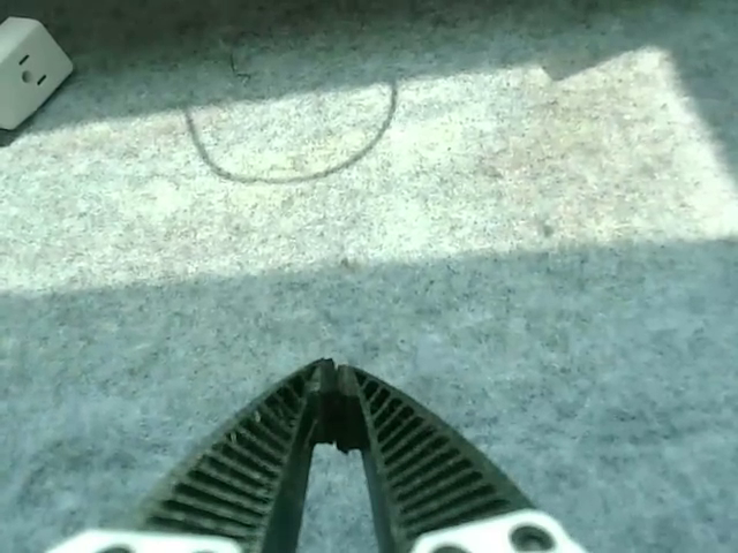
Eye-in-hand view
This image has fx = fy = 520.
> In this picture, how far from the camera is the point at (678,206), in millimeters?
192 millimeters or so.
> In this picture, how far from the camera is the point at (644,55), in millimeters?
236 millimeters or so.
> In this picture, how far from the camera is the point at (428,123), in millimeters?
226 millimeters or so.
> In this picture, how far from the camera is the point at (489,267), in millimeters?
186 millimeters or so.
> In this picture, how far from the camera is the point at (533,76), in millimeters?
236 millimeters or so.
